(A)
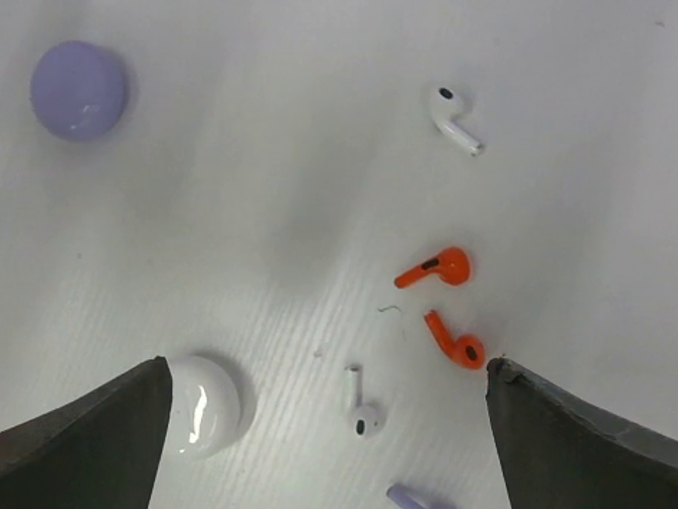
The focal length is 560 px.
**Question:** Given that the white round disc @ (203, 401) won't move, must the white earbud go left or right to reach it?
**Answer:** left

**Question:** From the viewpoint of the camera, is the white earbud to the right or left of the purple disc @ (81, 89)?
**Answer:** right

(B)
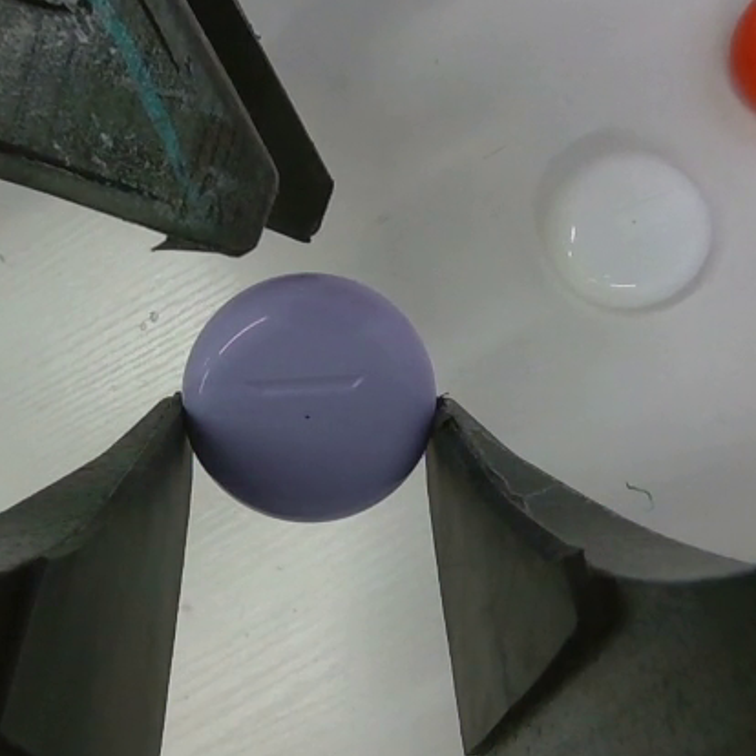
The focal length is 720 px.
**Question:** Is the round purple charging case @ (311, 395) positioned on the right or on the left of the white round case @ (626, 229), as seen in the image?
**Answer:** left

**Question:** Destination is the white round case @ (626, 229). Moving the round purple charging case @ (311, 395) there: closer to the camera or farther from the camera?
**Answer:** farther

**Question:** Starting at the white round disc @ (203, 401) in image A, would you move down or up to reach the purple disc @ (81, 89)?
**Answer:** up

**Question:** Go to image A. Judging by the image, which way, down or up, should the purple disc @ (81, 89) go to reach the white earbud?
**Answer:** down

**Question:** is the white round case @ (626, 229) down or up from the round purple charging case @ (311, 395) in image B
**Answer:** up

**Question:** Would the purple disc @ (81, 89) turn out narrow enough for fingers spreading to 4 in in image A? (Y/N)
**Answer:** Y

